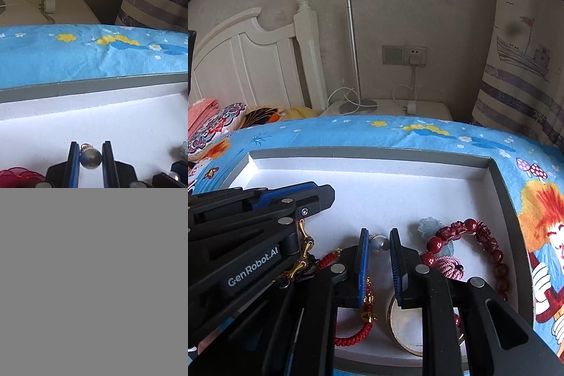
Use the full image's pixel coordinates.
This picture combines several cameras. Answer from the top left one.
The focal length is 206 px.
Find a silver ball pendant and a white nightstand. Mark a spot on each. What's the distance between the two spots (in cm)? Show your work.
Silver ball pendant: pixel (91, 158), depth: about 12.4 cm
White nightstand: pixel (25, 12), depth: about 55.7 cm
Gap across the image: about 35.4 cm
Depth gap = 55.7 - 12.4 = 43.3 cm
Total distance = sqrt(gap across the image^2 + depth gap^2) = sqrt(35.4^2 + 43.3^2) = 55.9 cm
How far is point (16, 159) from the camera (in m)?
0.13
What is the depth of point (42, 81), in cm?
18.3
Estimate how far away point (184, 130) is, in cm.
18.2
